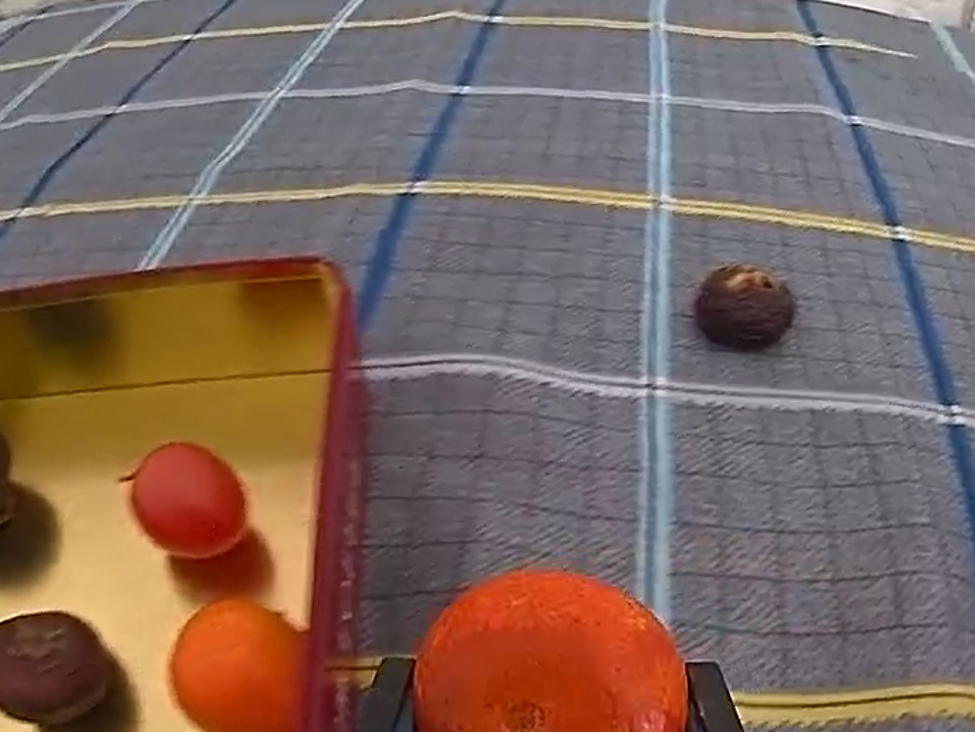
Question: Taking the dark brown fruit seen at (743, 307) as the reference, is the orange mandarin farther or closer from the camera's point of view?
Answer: Closer.

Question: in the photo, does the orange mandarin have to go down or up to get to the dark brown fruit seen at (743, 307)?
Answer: Up.

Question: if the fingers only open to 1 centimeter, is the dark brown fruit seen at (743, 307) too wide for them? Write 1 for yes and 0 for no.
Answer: 1

